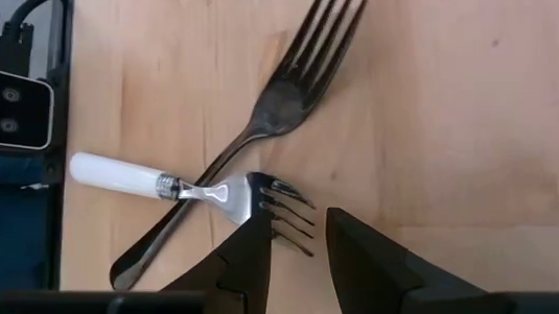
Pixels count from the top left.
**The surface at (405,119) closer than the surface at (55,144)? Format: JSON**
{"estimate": true}

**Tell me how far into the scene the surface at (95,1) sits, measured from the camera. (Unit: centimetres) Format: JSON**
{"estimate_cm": 21.5}

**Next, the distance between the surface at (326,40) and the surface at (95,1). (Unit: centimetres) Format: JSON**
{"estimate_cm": 17.3}

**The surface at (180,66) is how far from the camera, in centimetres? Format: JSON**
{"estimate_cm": 16.7}

